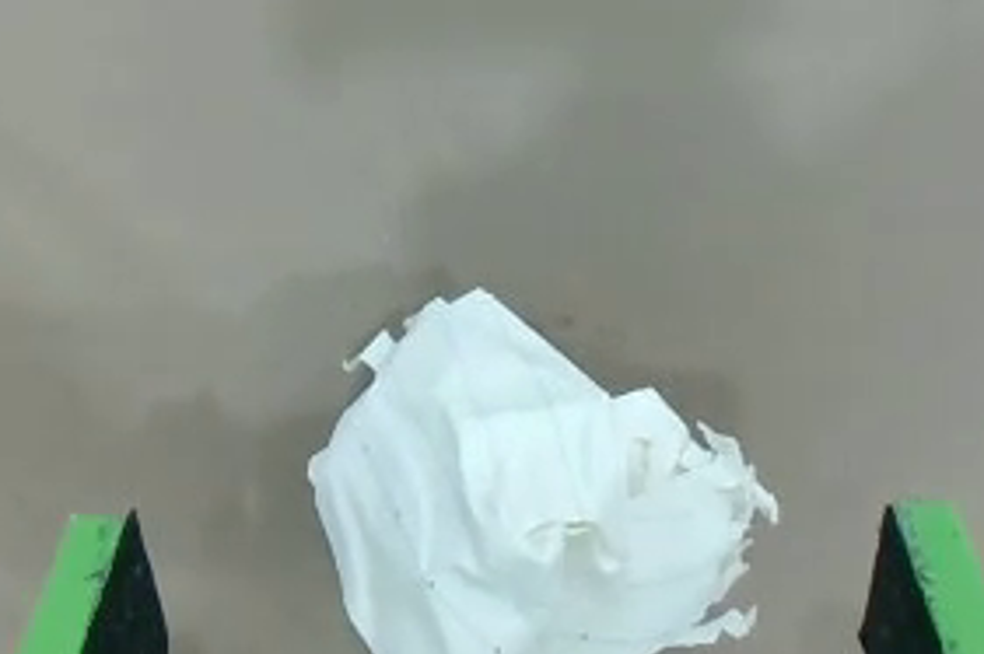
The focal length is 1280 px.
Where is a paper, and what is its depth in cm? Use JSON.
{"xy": [537, 533], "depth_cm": 13.3}
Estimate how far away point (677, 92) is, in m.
0.157
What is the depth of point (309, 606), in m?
0.170
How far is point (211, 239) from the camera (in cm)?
16.2
